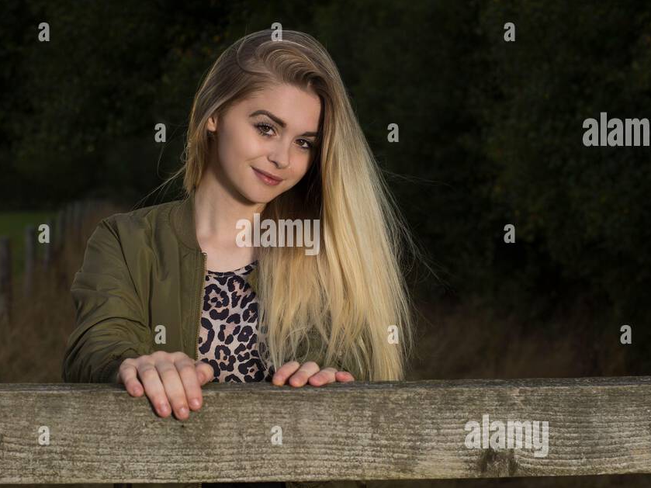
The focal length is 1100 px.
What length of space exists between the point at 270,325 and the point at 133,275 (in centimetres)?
32

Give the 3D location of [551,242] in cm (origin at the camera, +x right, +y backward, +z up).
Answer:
(188, -925, 1)

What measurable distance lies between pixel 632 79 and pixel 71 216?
53.4ft

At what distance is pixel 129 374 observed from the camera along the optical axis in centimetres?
165

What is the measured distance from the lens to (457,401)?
1.70 meters

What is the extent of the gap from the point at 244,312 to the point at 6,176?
2012 inches

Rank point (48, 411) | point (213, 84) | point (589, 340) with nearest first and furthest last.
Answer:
point (48, 411) → point (213, 84) → point (589, 340)

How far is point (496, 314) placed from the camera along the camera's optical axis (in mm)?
11425

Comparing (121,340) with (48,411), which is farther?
(121,340)

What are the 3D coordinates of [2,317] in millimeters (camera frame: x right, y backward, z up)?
(-3147, -10593, -718)

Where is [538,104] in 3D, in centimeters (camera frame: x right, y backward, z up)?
(175, -915, 115)

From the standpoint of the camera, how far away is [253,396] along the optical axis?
1.66 m

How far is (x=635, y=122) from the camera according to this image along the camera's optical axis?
7.64 meters

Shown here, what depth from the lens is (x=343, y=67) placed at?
45.6ft

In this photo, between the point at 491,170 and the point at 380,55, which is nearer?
the point at 491,170

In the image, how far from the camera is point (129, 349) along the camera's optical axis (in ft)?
7.00

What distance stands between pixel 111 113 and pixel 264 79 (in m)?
13.0

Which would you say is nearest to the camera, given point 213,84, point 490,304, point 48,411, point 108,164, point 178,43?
point 48,411

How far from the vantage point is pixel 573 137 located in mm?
8471

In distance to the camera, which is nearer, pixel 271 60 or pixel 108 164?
pixel 271 60

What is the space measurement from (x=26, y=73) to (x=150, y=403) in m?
15.9

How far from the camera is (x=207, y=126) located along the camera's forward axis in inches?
104

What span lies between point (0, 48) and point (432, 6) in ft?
23.7
